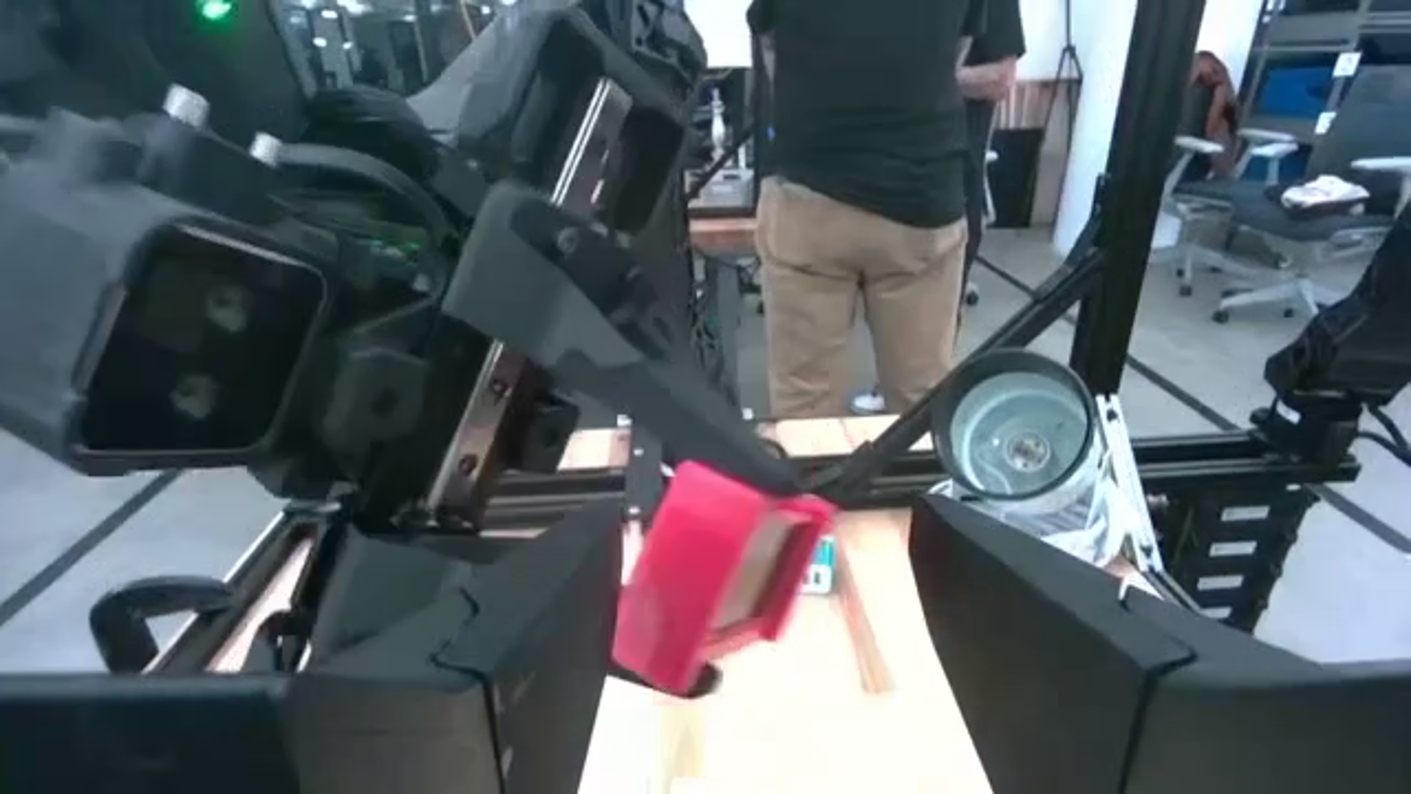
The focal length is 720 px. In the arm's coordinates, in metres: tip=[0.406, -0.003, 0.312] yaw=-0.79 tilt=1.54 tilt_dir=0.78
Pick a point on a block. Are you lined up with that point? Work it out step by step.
Block: at (717, 574)
Where the gripper would land, going straight down: (776, 529)
Error right in the image ≈ -0.010 m
Error up in the image ≈ -0.001 m
Image right, in the arm's axes = (cos(yaw), sin(yaw)) = (cos(-0.79), sin(-0.79)) = (0.704, -0.710)
Image up, in the arm's axes = (-sin(yaw), cos(yaw)) = (0.710, 0.704)
Move = error right * image right + error up * image up = -0.010 * (0.704, -0.710) + (-0.001) * (0.710, 0.704) = (-0.008, 0.006) m
Target = tip + move = (0.406, -0.003) + (-0.008, 0.006) = (0.398, 0.003) m
Length of the move = sqrt((-0.008)^2 + 0.006^2) = 0.010 m
Lined up (within 0.02 m)? 0.010 < 0.02, so yes
